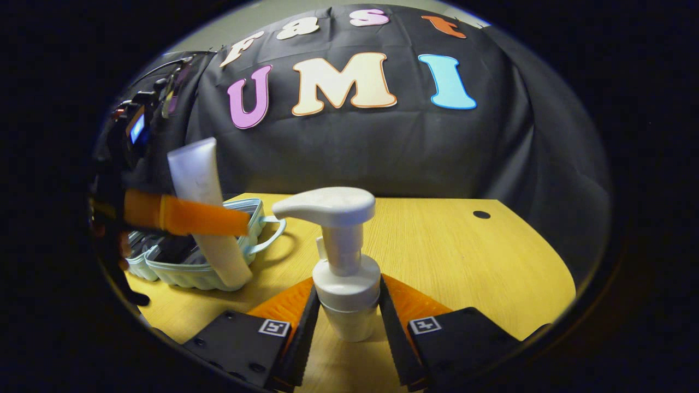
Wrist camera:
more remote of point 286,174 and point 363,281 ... Point 286,174.
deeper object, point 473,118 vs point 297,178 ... Point 297,178.
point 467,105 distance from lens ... 41.9 cm.
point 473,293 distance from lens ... 18.5 cm.
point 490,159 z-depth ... 47.1 cm.
